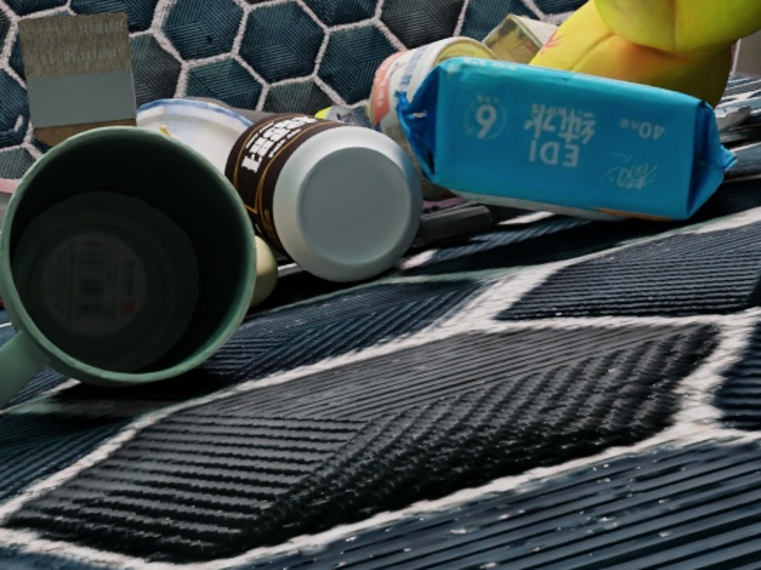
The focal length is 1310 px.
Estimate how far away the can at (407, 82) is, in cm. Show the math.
Opposite edges: (473, 38), (425, 198)
Actual size ≈ 9.1 cm
Size in pixels = √((473 - 425)² + (198 - 38)²) = 167 px
Depth = focal length × actual size / size in pixels = 1310 × 9.1 / 167 = 71.4 cm
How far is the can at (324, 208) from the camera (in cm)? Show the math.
Opposite edges: (226, 176), (419, 176)
Actual size ≈ 9.5 cm
Size in pixels = 419 - 226 = 193 px
Depth = focal length × actual size / size in pixels = 1310 × 9.5 / 193 = 64.5 cm
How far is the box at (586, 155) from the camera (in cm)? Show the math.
Opposite edges: (415, 155), (732, 158)
Actual size ≈ 19.8 cm
Size in pixels = √((732 - 415)² + (158 - 155)²) = 317 px
Depth = focal length × actual size / size in pixels = 1310 × 19.8 / 317 = 81.8 cm
